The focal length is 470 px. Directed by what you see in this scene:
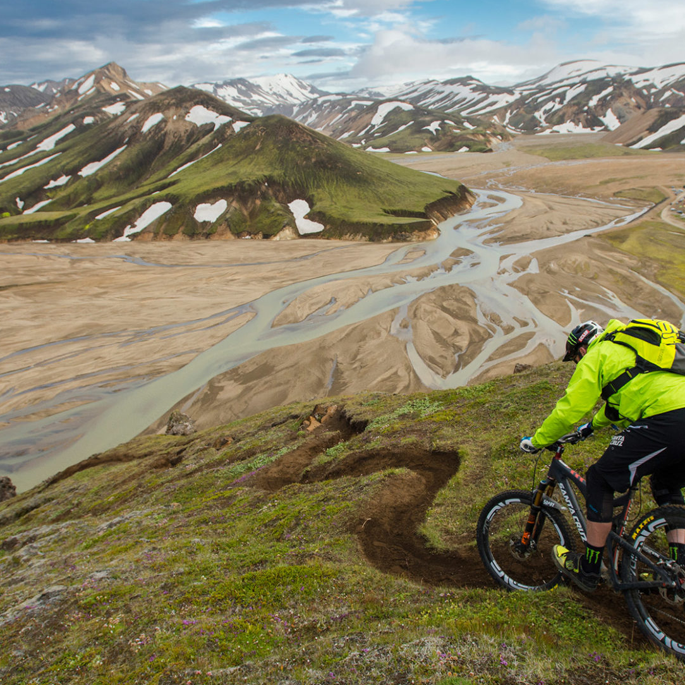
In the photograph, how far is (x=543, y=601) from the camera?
689 centimetres

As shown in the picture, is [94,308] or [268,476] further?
[94,308]

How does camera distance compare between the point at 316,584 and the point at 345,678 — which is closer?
the point at 345,678

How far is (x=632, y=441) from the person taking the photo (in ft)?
18.8

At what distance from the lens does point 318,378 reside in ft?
162

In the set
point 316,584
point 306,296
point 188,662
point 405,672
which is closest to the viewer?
point 405,672

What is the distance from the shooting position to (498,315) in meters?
60.8

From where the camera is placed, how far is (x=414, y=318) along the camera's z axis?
60681 mm

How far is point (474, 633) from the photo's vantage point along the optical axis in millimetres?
6272

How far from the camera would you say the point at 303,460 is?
58.8ft

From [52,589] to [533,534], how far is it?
11.1 metres

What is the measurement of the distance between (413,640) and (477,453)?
7270 millimetres

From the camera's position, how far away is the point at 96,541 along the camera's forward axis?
15.8 metres

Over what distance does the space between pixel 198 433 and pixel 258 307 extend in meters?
42.7

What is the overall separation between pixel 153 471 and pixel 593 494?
2346cm

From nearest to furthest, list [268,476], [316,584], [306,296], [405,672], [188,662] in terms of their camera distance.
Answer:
[405,672] → [188,662] → [316,584] → [268,476] → [306,296]

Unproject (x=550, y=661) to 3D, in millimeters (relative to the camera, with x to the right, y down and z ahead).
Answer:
(2500, 3835, 5357)

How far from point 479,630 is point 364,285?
69.9m

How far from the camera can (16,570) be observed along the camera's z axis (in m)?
15.4

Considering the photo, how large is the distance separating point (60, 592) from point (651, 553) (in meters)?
12.2

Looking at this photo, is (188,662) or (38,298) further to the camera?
(38,298)

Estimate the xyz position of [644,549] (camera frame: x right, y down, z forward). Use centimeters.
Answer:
(400, 274, 592)

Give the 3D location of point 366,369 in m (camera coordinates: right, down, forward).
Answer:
(2.68, 2.96, 50.38)
